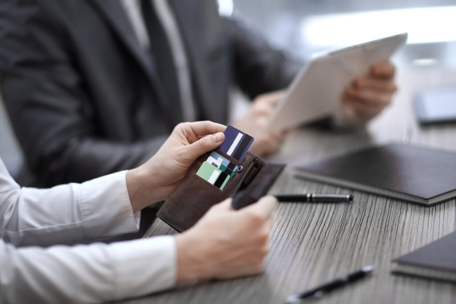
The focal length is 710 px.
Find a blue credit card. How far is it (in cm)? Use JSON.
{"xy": [236, 143], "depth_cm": 87.5}
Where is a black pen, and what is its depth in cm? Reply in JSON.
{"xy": [316, 197], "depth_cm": 98.7}
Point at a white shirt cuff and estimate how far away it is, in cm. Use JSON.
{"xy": [107, 207], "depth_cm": 93.2}
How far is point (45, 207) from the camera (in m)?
0.943
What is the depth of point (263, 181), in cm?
87.2
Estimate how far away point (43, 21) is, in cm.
127.2
